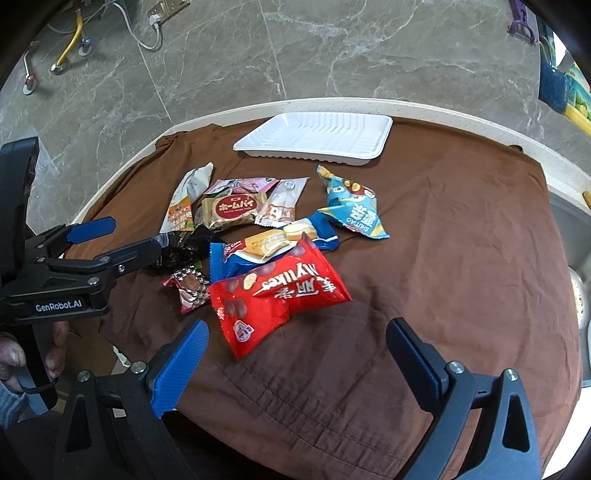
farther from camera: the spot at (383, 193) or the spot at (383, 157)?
the spot at (383, 157)
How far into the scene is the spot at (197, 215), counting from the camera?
around 290 mm
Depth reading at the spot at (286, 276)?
around 174 mm
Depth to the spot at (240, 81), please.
around 453 mm
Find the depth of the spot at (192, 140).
around 566 mm
